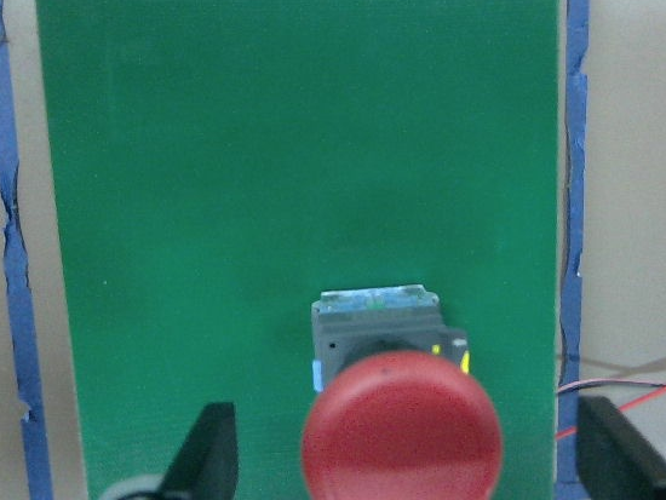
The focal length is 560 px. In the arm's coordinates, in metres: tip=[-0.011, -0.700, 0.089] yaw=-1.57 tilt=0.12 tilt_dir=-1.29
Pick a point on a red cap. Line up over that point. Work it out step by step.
Red cap: at (402, 426)
Spot straight below the gripper: (402, 412)
Offset right in the picture ≈ -0.003 m
Offset up in the picture ≈ 0.003 m
Picture right, in the arm's axes = (cos(yaw), sin(yaw)) = (cos(-1.57), sin(-1.57)) = (0.001, -1.000)
Picture up, in the arm's axes = (-sin(yaw), cos(yaw)) = (1.000, 0.001)
Move = offset right * picture right + offset up * picture up = -0.003 * (0.001, -1.000) + 0.003 * (1.000, 0.001) = (0.003, 0.003) m
New position = tip + move = (-0.011, -0.700) + (0.003, 0.003) = (-0.008, -0.697) m
Distance to move = sqrt(0.003^2 + 0.003^2) = 0.004 m
Lined up before the move (within 0.02 m)? 0.004 < 0.02, so yes
